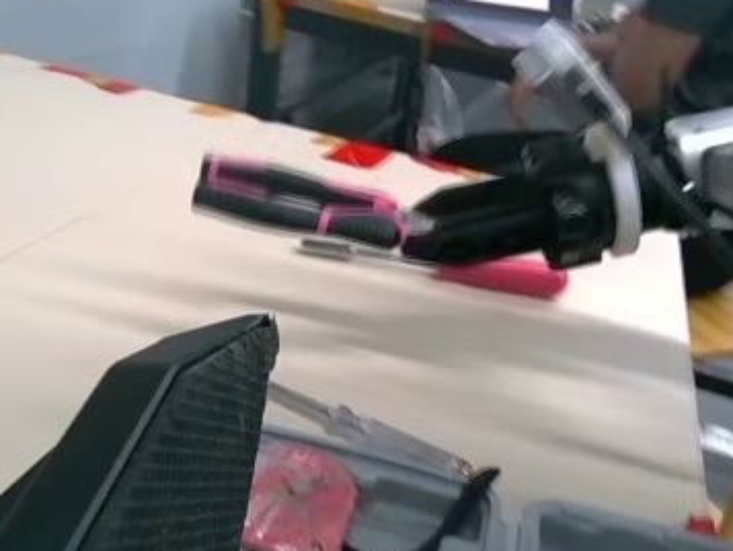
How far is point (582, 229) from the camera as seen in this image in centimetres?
37.9

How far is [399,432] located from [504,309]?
14.9 cm

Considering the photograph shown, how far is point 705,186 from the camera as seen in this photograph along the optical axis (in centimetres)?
39.0

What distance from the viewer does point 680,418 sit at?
0.390 m

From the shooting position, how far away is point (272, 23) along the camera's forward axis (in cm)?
145.6

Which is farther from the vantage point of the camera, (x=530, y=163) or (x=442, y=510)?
(x=530, y=163)

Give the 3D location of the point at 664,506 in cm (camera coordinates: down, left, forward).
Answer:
(9.9, -12.7, 32.9)

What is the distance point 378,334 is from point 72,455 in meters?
0.365

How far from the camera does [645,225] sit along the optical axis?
391mm

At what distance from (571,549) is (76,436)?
0.861 ft

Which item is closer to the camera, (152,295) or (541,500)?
(541,500)

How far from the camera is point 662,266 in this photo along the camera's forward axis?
575 millimetres

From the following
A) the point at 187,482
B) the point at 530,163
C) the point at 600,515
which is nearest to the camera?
the point at 187,482

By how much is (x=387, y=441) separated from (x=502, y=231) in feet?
0.385

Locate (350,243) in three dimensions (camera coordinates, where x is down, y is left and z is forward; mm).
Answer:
(-15, 6, 398)

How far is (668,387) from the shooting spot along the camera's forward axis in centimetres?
41.5

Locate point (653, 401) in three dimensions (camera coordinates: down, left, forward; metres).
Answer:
(0.066, -0.149, 0.402)

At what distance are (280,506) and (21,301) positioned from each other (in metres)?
0.201

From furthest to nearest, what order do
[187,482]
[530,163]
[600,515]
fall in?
[530,163] → [600,515] → [187,482]

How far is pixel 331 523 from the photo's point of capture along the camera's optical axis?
0.960ft

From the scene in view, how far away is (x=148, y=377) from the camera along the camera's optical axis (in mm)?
79

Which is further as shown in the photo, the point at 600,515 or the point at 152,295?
the point at 152,295

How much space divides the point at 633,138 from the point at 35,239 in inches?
13.20
